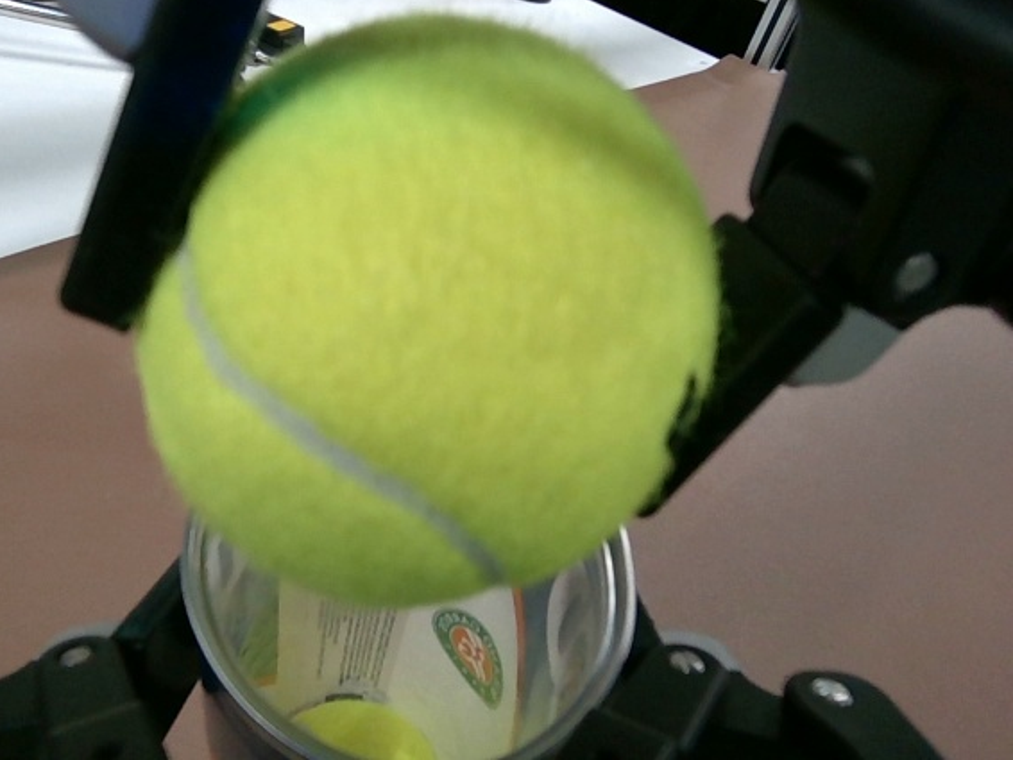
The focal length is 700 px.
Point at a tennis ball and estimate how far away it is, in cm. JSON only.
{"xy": [430, 317], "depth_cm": 7.8}
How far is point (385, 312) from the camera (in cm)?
7.8
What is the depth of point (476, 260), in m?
0.079
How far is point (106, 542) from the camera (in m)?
0.317
